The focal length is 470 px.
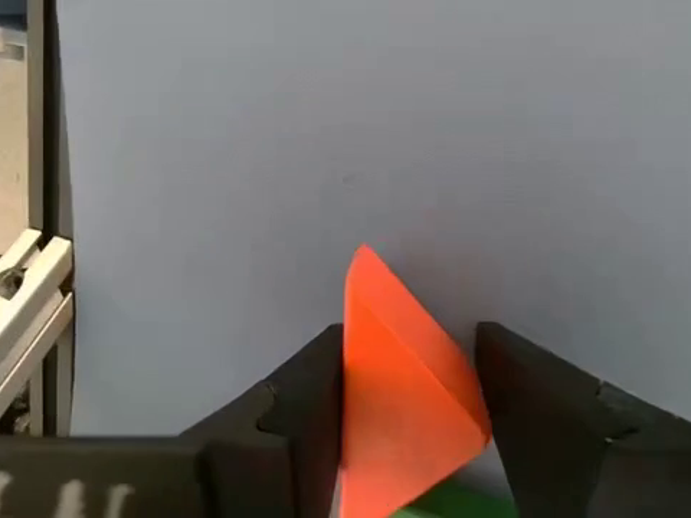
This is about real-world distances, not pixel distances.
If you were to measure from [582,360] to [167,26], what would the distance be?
109mm

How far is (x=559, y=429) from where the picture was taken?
67 mm

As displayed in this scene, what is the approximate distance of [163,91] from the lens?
0.104 m

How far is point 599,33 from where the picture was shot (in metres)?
0.076

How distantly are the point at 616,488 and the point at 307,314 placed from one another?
0.066 metres

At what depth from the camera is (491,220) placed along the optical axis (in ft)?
0.285

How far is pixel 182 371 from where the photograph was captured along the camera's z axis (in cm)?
11.8

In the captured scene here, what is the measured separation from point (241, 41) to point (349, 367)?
69mm

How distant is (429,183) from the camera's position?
0.089 metres

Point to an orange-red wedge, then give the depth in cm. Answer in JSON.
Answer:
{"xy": [396, 389], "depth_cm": 8.5}

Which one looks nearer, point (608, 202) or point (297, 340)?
point (608, 202)

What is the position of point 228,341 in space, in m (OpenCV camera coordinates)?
(-0.028, 0.020, 0.111)

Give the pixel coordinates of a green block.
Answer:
(459,502)

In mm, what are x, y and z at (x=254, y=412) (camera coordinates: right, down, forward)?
(-12, 21, 65)

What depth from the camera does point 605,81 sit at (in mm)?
77

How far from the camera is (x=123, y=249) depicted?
11.6 centimetres

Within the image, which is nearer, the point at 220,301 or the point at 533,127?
the point at 533,127

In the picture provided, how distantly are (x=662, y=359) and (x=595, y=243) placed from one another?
0.081 feet
